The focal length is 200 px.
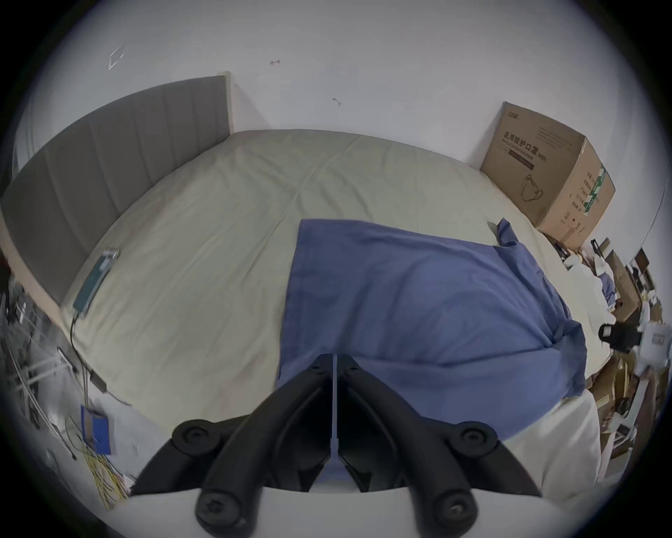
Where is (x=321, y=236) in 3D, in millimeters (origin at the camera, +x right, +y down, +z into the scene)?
(-25, -55, 323)

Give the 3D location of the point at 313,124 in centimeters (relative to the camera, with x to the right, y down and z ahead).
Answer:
(-12.4, -77.6, 87.6)

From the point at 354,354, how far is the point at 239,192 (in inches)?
16.13

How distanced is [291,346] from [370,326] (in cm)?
9.5

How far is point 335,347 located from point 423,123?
115.9 cm

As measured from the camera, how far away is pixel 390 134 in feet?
2.918

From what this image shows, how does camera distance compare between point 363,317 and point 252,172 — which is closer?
point 363,317

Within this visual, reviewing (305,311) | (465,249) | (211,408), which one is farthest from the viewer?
(465,249)

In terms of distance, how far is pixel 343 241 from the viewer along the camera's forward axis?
0.321 m

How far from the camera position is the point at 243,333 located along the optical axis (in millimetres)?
208

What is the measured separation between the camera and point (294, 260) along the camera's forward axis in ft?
0.939

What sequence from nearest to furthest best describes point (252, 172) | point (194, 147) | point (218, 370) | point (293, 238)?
point (218, 370), point (293, 238), point (252, 172), point (194, 147)

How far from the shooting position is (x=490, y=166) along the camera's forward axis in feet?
2.728

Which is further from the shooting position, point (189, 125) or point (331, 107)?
point (331, 107)

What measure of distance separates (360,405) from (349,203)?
1.266 ft

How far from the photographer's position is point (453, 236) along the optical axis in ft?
1.229

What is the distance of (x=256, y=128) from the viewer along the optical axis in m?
0.881

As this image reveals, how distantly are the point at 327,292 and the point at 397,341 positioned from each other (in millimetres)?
107

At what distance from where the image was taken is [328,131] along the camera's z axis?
0.850 metres

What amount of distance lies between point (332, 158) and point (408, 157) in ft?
1.159

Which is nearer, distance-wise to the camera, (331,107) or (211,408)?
(211,408)

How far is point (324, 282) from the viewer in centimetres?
26.5

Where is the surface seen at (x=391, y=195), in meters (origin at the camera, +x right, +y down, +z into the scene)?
(0.132, -0.177, 0.446)
